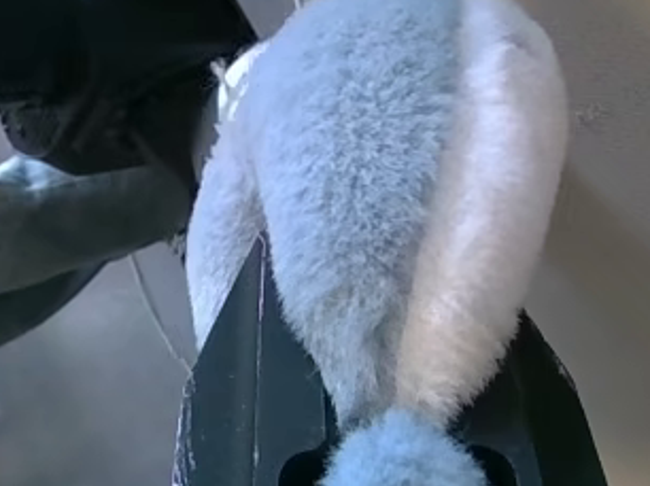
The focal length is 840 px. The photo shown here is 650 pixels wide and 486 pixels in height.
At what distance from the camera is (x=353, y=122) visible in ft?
0.30

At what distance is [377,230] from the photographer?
0.279 ft

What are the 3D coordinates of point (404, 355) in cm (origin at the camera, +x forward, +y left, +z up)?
(8.0, -0.7, -1.1)

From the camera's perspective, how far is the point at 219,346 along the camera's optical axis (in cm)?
9.1

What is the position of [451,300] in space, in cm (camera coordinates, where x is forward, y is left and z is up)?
(8.2, -1.2, -0.5)

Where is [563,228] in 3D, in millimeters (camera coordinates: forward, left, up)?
(151, -43, 3)

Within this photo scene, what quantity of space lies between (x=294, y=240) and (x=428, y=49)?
0.089 ft

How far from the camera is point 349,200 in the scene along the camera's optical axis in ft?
0.29

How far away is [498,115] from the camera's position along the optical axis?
0.09 m

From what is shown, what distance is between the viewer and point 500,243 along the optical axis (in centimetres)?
8.4

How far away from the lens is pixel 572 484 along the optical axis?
7.9 centimetres

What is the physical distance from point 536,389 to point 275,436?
28mm

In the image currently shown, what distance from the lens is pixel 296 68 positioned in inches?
3.95

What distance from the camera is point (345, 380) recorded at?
8.1 centimetres
